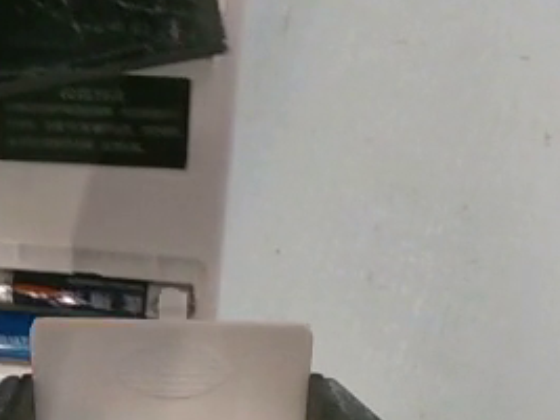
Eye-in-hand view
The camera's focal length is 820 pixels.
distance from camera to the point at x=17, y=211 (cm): 15.4
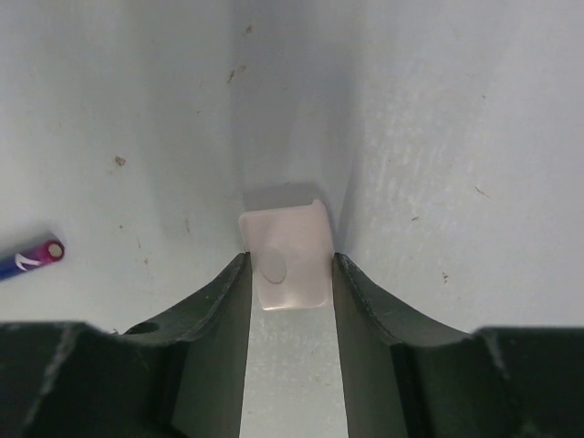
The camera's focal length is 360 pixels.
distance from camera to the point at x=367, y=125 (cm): 12.9
